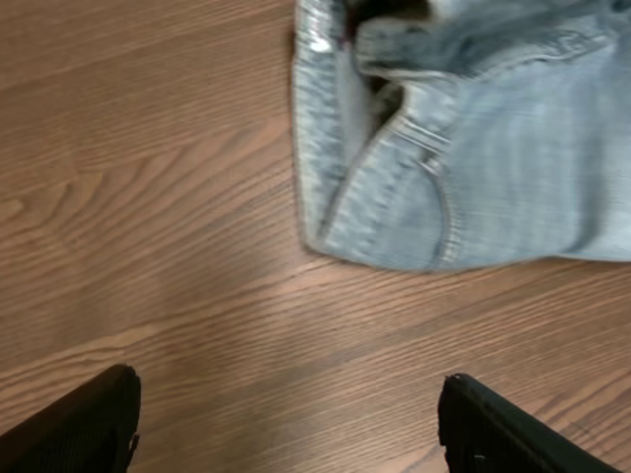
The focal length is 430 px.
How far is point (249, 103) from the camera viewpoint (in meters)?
0.34

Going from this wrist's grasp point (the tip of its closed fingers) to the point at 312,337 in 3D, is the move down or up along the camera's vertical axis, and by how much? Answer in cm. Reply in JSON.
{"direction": "down", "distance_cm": 4.4}

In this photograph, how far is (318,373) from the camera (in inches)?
12.98

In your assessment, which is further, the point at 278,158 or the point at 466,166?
the point at 278,158

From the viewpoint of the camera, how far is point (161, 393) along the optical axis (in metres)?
0.31

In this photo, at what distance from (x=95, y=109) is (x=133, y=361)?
20.0 centimetres

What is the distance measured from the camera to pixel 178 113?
1.106 feet

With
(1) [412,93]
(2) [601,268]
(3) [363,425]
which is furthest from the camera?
(2) [601,268]

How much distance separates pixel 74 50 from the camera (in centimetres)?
33.3

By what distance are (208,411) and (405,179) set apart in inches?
8.86

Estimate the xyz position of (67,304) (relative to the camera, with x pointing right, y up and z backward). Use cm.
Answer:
(-18.8, -5.1, -31.3)

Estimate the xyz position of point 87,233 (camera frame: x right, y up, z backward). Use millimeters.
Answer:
(-176, 3, -320)

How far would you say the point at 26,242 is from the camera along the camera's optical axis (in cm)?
31.4

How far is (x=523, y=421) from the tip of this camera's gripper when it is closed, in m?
0.05

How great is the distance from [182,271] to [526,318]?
0.28 m

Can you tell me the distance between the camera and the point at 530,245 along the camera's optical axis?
31.6 cm

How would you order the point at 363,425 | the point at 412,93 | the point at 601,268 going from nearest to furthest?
1. the point at 412,93
2. the point at 363,425
3. the point at 601,268

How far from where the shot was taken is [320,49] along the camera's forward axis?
34.8cm

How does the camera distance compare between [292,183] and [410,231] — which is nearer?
[410,231]

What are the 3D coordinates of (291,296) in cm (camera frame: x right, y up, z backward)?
(-1.9, -4.7, -33.3)

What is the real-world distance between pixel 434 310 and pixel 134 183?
0.26 meters

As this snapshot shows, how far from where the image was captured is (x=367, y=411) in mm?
331

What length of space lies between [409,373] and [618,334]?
17.9 centimetres

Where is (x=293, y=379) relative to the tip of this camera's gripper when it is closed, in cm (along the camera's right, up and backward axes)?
(-1.1, -7.6, -23.2)

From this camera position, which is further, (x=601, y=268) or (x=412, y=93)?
(x=601, y=268)

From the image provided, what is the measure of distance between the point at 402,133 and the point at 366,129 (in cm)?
4.7

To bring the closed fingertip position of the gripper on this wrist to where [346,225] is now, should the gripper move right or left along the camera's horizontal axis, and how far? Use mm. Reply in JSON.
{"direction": "right", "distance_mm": 28}
